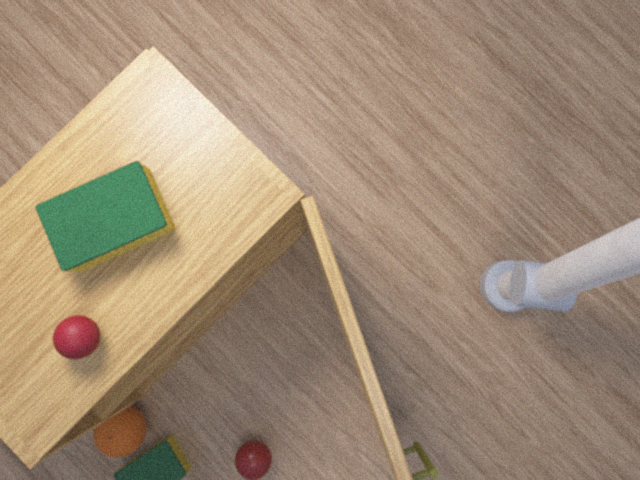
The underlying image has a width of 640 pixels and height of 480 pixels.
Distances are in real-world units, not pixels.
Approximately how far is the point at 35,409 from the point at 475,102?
30.02 inches

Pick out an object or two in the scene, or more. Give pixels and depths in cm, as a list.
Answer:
- ball [253, 460]: 79.5 cm

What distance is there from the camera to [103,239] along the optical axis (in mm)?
517

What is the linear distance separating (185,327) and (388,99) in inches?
19.40

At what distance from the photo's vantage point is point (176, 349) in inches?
33.50

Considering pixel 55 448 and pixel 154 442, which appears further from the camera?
pixel 154 442

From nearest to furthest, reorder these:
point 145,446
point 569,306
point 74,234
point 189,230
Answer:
point 74,234, point 189,230, point 569,306, point 145,446

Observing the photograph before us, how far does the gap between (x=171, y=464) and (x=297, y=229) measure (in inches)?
15.90

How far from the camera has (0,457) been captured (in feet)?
2.788

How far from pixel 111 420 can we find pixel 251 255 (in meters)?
0.336

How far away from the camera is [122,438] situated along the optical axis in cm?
78.6

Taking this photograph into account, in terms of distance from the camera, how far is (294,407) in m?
0.856

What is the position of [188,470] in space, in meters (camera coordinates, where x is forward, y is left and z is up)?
(0.826, 0.201, -0.353)

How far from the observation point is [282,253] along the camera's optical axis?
2.833 feet

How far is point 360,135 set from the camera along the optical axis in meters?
0.893

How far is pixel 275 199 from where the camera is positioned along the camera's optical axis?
22.00 inches

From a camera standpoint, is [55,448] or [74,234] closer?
[74,234]

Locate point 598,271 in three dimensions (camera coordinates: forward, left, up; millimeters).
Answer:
(547, -282, -32)
